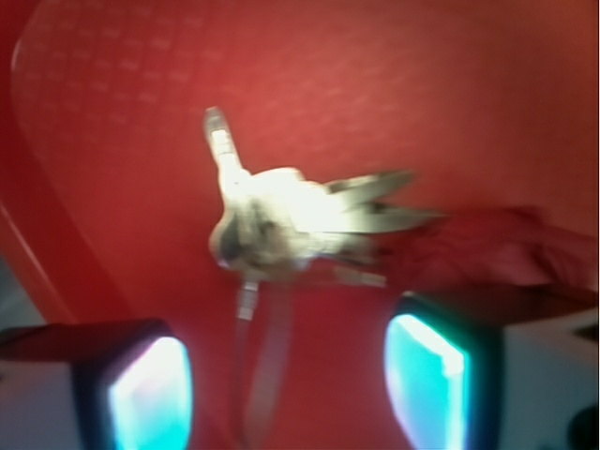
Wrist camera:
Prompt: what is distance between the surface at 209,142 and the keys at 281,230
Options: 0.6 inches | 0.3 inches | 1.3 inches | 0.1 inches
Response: 1.3 inches

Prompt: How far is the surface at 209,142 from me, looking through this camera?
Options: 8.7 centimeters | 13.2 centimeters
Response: 8.7 centimeters

